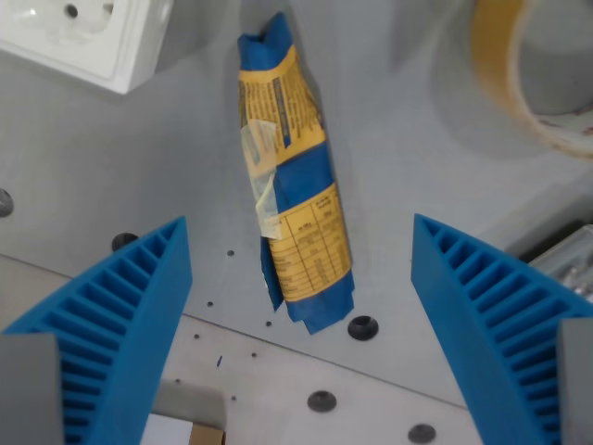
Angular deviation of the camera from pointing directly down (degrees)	25
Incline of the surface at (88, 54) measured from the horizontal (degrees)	14
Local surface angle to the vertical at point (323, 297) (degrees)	68
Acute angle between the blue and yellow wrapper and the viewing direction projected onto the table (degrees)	12
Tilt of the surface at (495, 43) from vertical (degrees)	1
